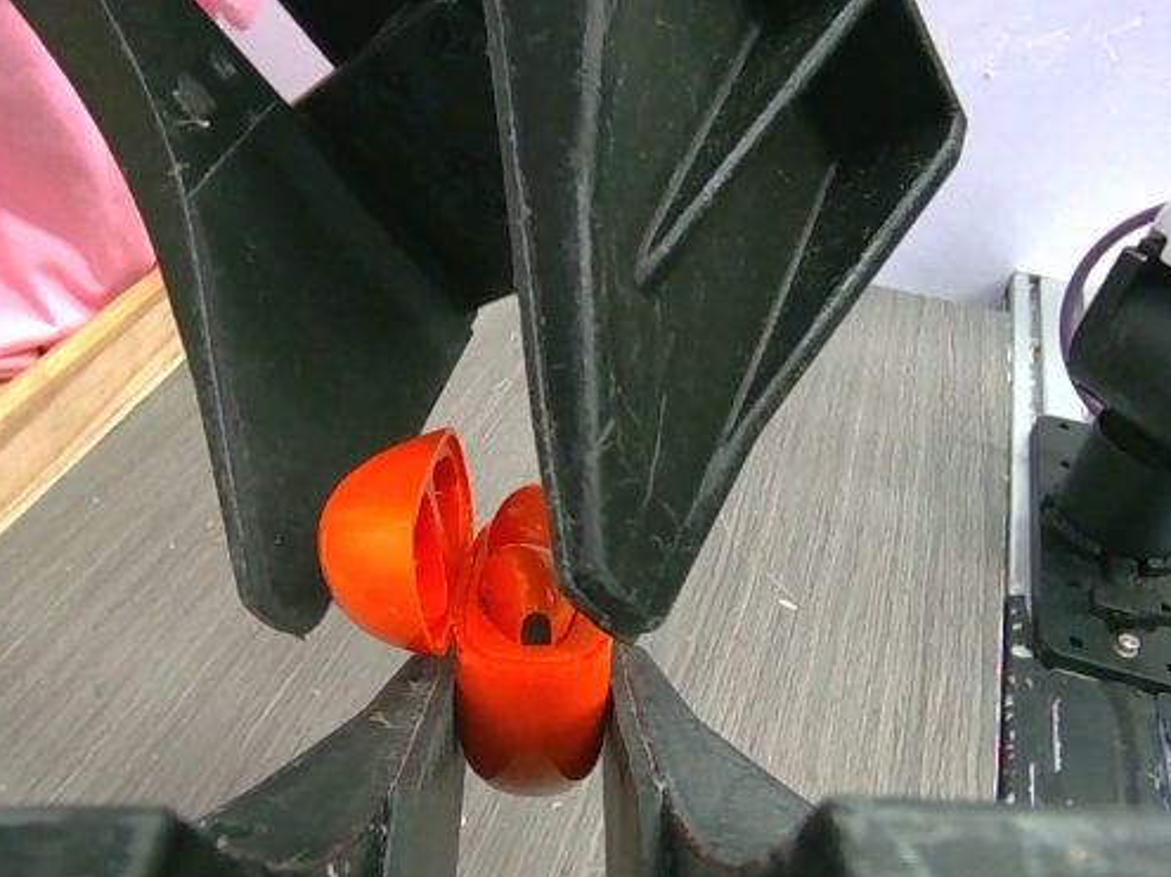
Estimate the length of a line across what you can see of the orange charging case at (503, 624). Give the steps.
True size ≈ 4.7 cm
Endpoints: (369, 461), (600, 743)
Apparent size = √((600 - 369)² + (743 - 461)²) = 365 px
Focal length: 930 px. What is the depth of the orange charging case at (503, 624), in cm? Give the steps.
Distance = focal length · true size / apparent size = 930 · 4.7 / 365 = 12.0 cm
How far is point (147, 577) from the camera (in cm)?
42.6
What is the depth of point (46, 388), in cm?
45.2
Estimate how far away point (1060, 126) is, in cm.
62.1
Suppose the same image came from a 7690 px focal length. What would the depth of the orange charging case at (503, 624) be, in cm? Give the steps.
Distance = focal length · true size / apparent size = 7690 · 4.7 / 365 = 99.0 cm
